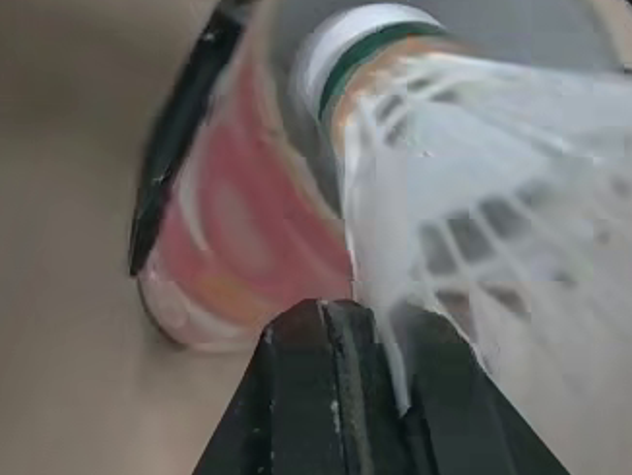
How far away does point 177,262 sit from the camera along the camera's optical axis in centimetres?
18.7

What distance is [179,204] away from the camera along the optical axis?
17.7cm

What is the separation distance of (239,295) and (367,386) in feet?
0.322

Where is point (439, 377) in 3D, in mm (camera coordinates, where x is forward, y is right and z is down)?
(71, 11, 13)

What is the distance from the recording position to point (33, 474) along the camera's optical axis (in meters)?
0.193

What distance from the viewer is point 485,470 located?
63 millimetres

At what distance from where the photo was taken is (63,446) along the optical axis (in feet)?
0.654

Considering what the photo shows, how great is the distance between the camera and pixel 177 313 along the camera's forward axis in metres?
0.208

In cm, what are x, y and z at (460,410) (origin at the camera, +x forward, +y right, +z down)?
(6.8, 1.3, 1.5)

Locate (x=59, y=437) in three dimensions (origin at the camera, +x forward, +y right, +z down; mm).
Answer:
(200, -70, 54)

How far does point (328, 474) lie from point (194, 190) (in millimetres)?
109

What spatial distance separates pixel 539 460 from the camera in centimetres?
6.7

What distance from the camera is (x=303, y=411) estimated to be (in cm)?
6.7

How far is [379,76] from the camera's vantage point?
0.103 metres

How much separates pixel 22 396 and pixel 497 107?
160 millimetres

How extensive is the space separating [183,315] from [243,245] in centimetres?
6.3

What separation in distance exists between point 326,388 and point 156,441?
0.506 ft
